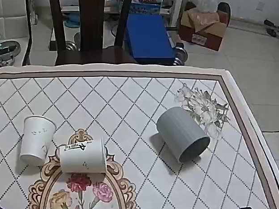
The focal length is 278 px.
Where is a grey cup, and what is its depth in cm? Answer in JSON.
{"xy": [183, 134], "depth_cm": 56.6}
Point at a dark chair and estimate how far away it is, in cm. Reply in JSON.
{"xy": [92, 2], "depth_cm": 123.3}
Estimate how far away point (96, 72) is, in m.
0.78
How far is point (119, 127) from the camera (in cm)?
65.6
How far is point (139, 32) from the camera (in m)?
1.82
